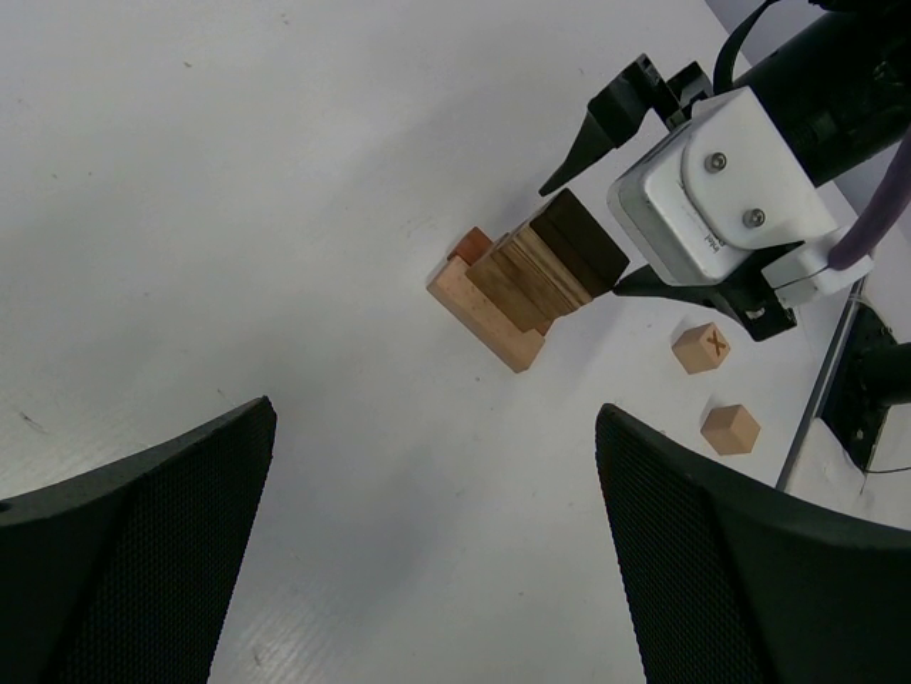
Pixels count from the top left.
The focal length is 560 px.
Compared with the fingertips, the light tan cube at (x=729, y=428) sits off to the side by 23 cm right.
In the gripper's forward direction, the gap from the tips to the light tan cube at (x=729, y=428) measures 16 cm.
